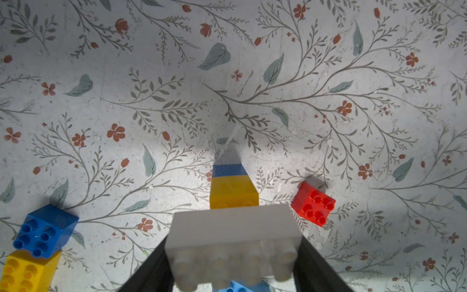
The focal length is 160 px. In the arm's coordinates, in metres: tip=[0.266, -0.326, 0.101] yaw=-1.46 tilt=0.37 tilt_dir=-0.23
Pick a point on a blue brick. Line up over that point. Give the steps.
Blue brick: pixel (229, 169)
Spot straight below the gripper: (233, 238)
Offset right in the picture ≈ 0.005 m, after correcting for the viewing angle (in raw pixels, the point is left of the landing spot)
Offset up in the picture ≈ 0.021 m
Picture right, in the arm's axes = (cos(yaw), sin(yaw)) = (cos(-1.46), sin(-1.46)) = (0.111, -0.994)
Picture up, in the arm's axes = (-sin(yaw), cos(yaw)) = (0.994, 0.111)
Move = offset right * picture right + offset up * picture up = 0.005 * (0.111, -0.994) + 0.021 * (0.994, 0.111) = (0.021, -0.003) m
New position = tip + move = (0.266, -0.326) + (0.021, -0.003) = (0.287, -0.329) m
Distance to move = sqrt(0.021^2 + (-0.003)^2) = 0.021 m
Lined up to begin with (within 0.02 m)? 0.021 >= 0.02, so no
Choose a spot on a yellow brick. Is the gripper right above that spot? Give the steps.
Yellow brick: pixel (234, 194)
Spot straight below the gripper: (233, 238)
Offset right in the picture ≈ 0.004 m
Offset up in the picture ≈ 0.016 m
Picture right, in the arm's axes = (cos(yaw), sin(yaw)) = (cos(-1.46), sin(-1.46)) = (0.111, -0.994)
Picture up, in the arm's axes = (-sin(yaw), cos(yaw)) = (0.994, 0.111)
Move = offset right * picture right + offset up * picture up = 0.004 * (0.111, -0.994) + 0.016 * (0.994, 0.111) = (0.016, -0.002) m
New position = tip + move = (0.266, -0.326) + (0.016, -0.002) = (0.282, -0.328) m
Distance to move = sqrt(0.016^2 + (-0.002)^2) = 0.016 m
Lined up (within 0.02 m)? 0.016 < 0.02, so yes
